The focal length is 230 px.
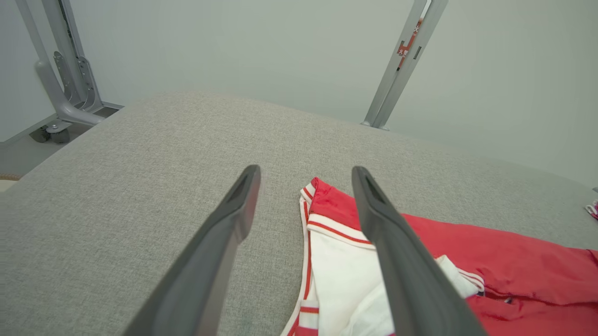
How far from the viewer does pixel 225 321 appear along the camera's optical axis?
17.0cm

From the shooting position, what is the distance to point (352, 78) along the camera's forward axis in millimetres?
697

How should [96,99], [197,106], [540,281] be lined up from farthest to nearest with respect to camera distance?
[96,99]
[197,106]
[540,281]

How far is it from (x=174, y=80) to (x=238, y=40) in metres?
0.270

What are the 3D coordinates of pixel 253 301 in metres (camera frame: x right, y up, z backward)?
(-0.036, -0.115, -0.183)

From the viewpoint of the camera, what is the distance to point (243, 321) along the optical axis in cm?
17.3

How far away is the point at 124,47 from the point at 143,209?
749 millimetres

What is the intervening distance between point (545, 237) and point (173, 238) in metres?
0.475

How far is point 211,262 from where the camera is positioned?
0.063m

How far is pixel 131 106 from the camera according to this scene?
14.97 inches

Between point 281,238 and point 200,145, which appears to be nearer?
point 281,238

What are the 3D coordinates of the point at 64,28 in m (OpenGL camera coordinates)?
(-0.732, 0.415, -0.667)

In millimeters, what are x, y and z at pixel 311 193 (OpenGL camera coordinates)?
(16, -38, -259)

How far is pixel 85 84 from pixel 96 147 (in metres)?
0.753

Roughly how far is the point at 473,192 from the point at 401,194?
5.43 inches

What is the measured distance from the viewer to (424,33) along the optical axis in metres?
0.605

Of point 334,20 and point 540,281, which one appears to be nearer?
point 540,281

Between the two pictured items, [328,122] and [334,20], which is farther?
[334,20]

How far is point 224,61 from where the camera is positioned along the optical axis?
70.4 centimetres

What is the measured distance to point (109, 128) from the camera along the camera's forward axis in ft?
1.055

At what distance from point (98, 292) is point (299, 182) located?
210 mm

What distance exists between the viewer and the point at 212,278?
0.199ft

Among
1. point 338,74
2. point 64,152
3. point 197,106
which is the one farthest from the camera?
point 338,74
